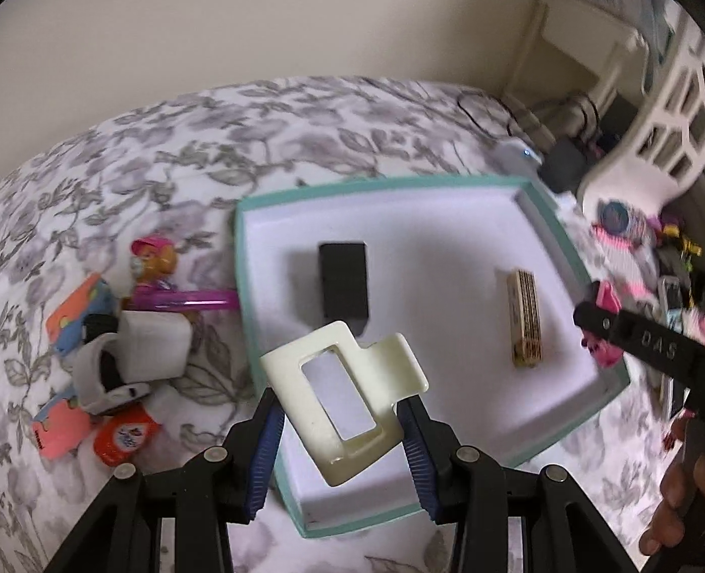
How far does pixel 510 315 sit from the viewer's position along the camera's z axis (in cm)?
22.7

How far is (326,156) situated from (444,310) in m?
0.189

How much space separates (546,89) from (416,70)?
12.16 inches

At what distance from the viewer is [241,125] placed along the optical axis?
31.4 centimetres

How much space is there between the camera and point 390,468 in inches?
6.52

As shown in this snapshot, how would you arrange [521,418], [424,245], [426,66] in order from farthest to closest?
[426,66]
[424,245]
[521,418]

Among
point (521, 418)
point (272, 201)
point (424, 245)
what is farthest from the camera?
point (424, 245)

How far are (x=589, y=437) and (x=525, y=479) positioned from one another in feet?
0.691

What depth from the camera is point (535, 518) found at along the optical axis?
5.1 cm

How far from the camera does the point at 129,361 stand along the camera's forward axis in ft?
0.452

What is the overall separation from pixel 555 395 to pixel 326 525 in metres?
0.195

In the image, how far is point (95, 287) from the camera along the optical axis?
7.17 inches

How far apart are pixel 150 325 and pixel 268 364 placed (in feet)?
0.336

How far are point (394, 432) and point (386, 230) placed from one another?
0.598 feet

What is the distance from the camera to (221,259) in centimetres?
22.6

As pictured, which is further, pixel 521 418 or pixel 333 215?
pixel 333 215

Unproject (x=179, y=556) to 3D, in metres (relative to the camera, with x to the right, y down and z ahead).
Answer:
(-0.032, 0.050, 0.034)

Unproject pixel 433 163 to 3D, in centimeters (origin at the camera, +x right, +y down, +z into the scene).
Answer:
(8.8, -13.4, 31.0)

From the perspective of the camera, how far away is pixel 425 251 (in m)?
0.246

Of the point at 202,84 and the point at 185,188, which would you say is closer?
the point at 185,188

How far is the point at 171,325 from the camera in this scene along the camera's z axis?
0.527 ft

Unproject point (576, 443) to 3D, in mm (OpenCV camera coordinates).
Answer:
(187, 122, 181)

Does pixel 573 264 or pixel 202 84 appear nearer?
pixel 573 264
